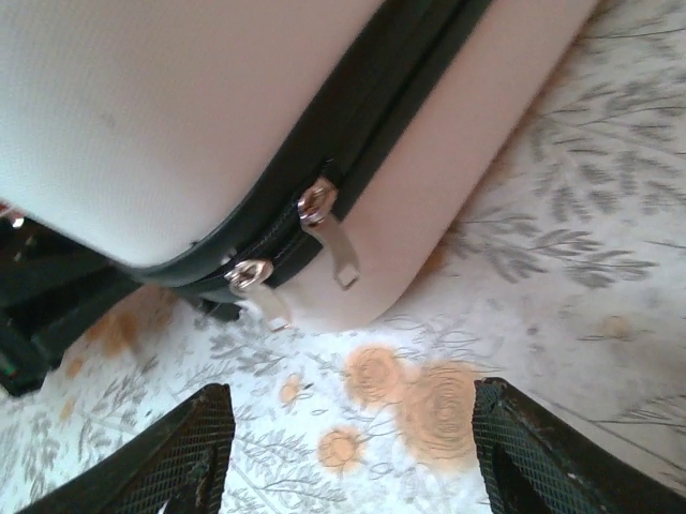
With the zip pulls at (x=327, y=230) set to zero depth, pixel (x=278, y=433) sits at 8.9 cm.
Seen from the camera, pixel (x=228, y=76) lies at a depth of 10.6 cm.
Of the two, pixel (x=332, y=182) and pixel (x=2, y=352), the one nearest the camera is pixel (x=332, y=182).
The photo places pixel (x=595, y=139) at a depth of 21.0 cm.
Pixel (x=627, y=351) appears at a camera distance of 16.0 cm.
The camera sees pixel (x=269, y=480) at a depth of 21.1 cm.
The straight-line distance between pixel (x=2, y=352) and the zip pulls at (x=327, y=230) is 21.2 cm.
